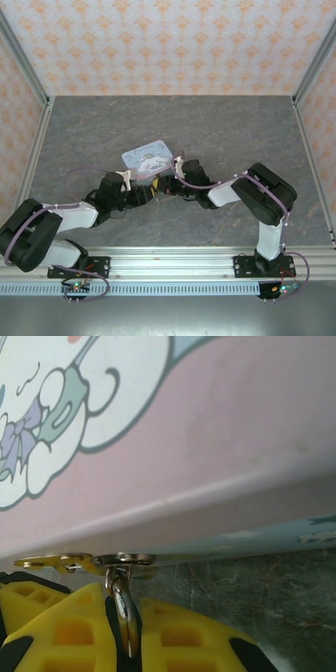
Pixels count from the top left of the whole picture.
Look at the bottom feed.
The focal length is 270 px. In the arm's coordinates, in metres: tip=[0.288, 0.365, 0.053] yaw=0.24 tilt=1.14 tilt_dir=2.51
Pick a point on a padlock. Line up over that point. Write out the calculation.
Padlock: at (124, 606)
Spot straight below the gripper: (206, 602)
Error right in the picture ≈ 0.018 m, after correcting for the viewing angle (in raw pixels, the point is left of the landing spot)
Error up in the picture ≈ 0.001 m
Picture right, in the arm's axes = (cos(yaw), sin(yaw)) = (cos(0.24), sin(0.24)) = (0.971, 0.238)
Picture up, in the arm's axes = (-sin(yaw), cos(yaw)) = (-0.238, 0.971)
Move = error right * picture right + error up * picture up = 0.018 * (0.971, 0.238) + 0.001 * (-0.238, 0.971) = (0.017, 0.005) m
New position = tip + move = (0.288, 0.365) + (0.017, 0.005) = (0.305, 0.370) m
Length of the move = sqrt(0.017^2 + 0.005^2) = 0.018 m
Lined up to begin with (within 0.02 m)? 0.018 < 0.02, so yes
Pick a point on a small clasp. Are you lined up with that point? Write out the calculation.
Small clasp: at (124, 560)
Spot straight below the gripper: (206, 602)
Error right in the picture ≈ 0.022 m, after correcting for the viewing angle (in raw pixels, the point is left of the landing spot)
Error up in the picture ≈ 0.011 m
Picture right, in the arm's axes = (cos(yaw), sin(yaw)) = (cos(0.24), sin(0.24)) = (0.971, 0.238)
Picture up, in the arm's axes = (-sin(yaw), cos(yaw)) = (-0.238, 0.971)
Move = error right * picture right + error up * picture up = 0.022 * (0.971, 0.238) + 0.011 * (-0.238, 0.971) = (0.019, 0.016) m
New position = tip + move = (0.288, 0.365) + (0.019, 0.016) = (0.307, 0.381) m
Length of the move = sqrt(0.019^2 + 0.016^2) = 0.025 m
Lined up (within 0.02 m)? 0.025 >= 0.02, so no
